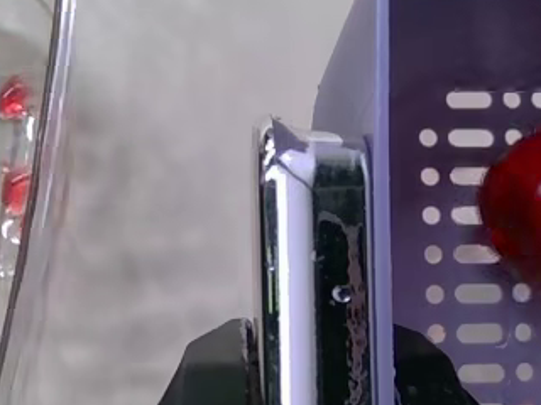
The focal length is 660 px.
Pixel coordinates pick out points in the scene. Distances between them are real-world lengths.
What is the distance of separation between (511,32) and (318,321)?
0.252ft

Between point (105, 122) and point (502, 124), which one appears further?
point (105, 122)

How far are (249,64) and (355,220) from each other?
4.99 inches

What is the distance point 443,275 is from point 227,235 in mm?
65

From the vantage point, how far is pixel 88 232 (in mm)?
171

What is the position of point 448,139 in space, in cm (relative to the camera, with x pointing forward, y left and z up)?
(13.5, -3.5, 1.2)

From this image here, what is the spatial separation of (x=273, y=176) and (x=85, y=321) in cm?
11.3

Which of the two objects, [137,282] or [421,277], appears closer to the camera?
[421,277]

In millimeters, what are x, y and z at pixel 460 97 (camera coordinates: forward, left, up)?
(136, -37, 20)

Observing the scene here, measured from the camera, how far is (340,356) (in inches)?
2.59

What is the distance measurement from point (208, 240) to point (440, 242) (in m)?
0.07

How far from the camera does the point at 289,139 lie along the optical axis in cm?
7.1

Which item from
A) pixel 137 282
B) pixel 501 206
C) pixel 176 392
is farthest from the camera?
pixel 137 282

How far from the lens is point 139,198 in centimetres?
17.4

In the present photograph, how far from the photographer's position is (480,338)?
131 millimetres

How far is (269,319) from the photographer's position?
0.220 feet

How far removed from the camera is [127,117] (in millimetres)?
179

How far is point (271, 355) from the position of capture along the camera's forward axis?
66 millimetres

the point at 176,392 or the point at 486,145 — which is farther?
the point at 486,145

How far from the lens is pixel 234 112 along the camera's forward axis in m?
0.18

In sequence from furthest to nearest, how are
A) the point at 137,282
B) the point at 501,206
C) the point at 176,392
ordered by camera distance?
1. the point at 137,282
2. the point at 501,206
3. the point at 176,392

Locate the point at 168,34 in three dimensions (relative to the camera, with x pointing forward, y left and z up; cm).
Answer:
(18.6, 2.8, 4.5)
